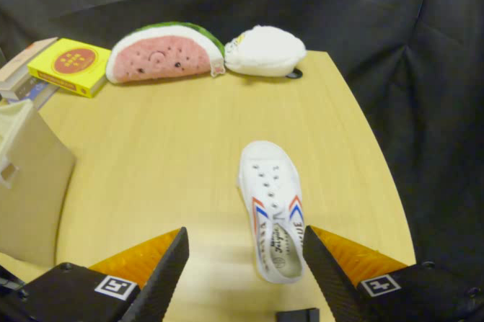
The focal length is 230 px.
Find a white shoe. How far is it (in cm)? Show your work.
Pixel: (273, 208)
Opposite edges: (249, 216), (301, 207)
Size in the image = √((301 - 249)² + (216 - 207)²) = 53 px
Physical size ≈ 6.1 cm
Distance = focal length × physical size / size in the image = 230 × 6.1 / 53 = 26.5 cm
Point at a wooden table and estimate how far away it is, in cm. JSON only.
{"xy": [158, 154], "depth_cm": 37.6}
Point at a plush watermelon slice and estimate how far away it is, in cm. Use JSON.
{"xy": [164, 55], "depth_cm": 48.3}
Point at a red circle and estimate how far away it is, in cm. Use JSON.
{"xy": [70, 67], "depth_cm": 47.2}
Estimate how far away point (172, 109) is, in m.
0.469
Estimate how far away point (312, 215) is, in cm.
30.3
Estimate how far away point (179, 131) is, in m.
0.421
